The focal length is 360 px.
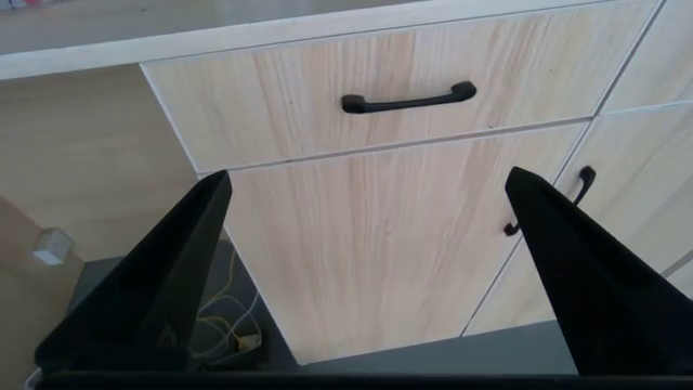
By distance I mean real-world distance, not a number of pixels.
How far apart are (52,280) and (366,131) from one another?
1236 mm

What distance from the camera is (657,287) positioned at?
0.076 m

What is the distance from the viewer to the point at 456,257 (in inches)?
27.34

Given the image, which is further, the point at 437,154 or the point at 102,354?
the point at 437,154

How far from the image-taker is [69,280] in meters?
1.172

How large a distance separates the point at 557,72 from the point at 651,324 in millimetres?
368

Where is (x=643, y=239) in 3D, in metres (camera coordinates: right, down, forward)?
(0.709, 0.103, 0.839)

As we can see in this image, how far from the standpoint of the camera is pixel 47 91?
2.623 ft

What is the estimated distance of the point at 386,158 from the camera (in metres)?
0.419

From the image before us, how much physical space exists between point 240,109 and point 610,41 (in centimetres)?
36.5

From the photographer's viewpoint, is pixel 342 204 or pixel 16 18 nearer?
pixel 16 18

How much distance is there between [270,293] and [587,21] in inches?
23.76

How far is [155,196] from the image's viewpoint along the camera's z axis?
3.732 ft

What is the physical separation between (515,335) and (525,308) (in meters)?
0.119

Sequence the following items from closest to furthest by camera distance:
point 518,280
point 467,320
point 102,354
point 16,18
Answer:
point 102,354, point 16,18, point 518,280, point 467,320

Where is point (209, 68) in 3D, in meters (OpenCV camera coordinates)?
(-0.109, -0.102, 0.283)

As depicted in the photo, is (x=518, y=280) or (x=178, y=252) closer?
(x=178, y=252)

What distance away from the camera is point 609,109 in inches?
17.05

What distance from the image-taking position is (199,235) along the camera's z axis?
9.6cm

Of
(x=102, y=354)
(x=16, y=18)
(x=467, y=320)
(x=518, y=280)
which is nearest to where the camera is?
(x=102, y=354)

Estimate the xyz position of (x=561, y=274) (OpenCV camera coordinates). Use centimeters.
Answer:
(5.8, 2.1, 9.4)

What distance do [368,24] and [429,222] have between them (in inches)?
14.03

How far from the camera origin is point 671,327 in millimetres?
69
